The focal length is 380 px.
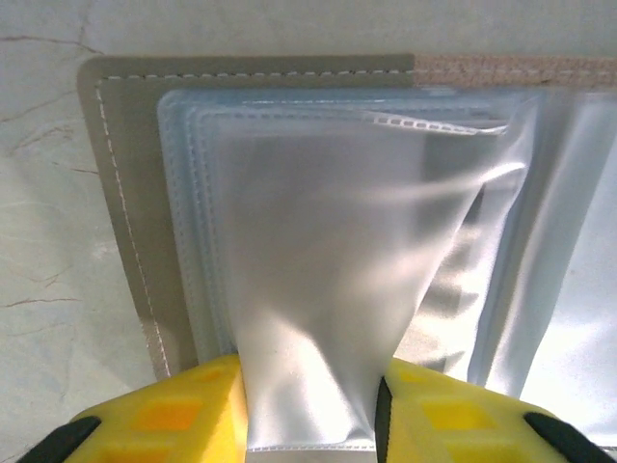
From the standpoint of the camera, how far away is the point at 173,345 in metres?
0.10

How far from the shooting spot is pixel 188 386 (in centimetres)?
7.5

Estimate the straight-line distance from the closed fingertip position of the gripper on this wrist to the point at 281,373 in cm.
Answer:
0.7

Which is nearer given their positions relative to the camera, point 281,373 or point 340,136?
point 340,136

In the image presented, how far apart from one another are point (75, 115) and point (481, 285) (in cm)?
9.7

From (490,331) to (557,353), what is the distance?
0.88 inches

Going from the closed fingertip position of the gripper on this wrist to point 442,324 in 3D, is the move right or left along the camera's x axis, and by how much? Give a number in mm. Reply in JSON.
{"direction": "right", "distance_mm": 34}

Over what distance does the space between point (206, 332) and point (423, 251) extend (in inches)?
2.23

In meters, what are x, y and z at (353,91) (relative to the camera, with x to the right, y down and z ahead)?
(0.010, -0.027, 0.073)

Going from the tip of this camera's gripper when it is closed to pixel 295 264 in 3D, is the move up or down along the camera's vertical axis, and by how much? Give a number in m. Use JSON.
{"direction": "up", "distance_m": 0.028}

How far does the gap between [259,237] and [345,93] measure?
0.03 metres

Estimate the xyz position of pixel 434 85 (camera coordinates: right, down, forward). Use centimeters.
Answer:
(2.5, -2.9, 7.3)

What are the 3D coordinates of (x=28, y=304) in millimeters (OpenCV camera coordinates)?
(-68, 18, 92)

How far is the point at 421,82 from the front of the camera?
73 mm

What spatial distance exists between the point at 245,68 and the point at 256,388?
74 mm

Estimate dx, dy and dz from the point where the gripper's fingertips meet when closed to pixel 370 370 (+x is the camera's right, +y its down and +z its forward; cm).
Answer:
(1.4, -0.3, -0.4)

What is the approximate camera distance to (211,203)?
7.9cm

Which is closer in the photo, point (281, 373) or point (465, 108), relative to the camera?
point (465, 108)

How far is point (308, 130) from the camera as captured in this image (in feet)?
0.24

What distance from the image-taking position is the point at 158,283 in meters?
0.09

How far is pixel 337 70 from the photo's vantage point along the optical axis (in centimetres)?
7.2

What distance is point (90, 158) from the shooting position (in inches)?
3.03

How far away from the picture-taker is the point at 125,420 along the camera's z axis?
6.3cm
